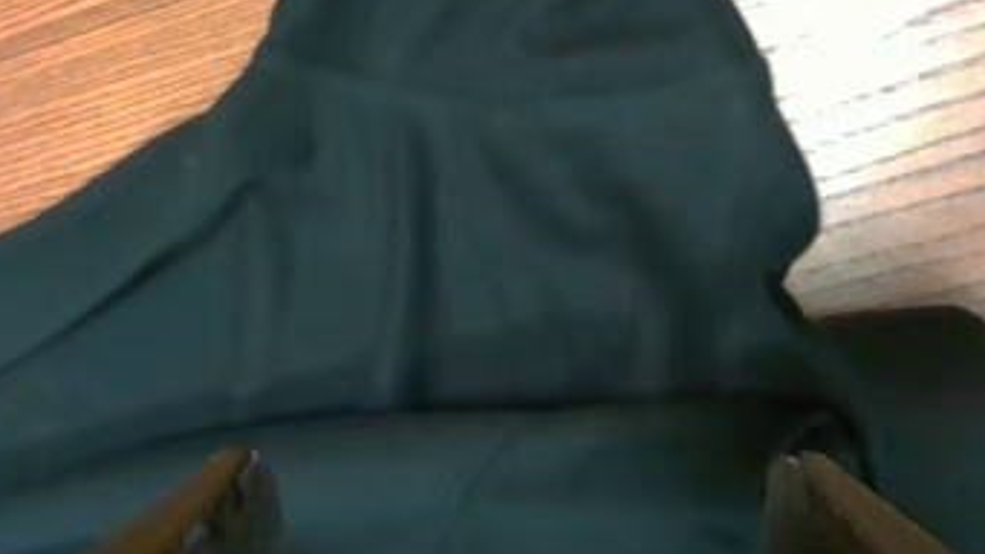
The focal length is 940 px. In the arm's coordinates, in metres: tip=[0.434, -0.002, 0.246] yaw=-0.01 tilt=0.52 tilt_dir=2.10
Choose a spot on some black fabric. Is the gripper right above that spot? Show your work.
Black fabric: at (420, 278)
Where the gripper would land: (720, 268)
Error right in the image ≈ -0.117 m
Error up in the image ≈ -0.009 m
Image right, in the arm's axes = (cos(yaw), sin(yaw)) = (cos(-0.01), sin(-0.01)) = (1.000, -0.010)
Image up, in the arm's axes = (-sin(yaw), cos(yaw)) = (0.010, 1.000)
Move = error right * image right + error up * image up = -0.117 * (1.000, -0.010) + (-0.009) * (0.010, 1.000) = (-0.117, -0.008) m
Goal = tip + move = (0.434, -0.002) + (-0.117, -0.008) = (0.317, -0.010) m
Distance to move = sqrt((-0.117)^2 + (-0.008)^2) = 0.117 m
Lined up (within 0.02 m)? 0.117 >= 0.02, so no
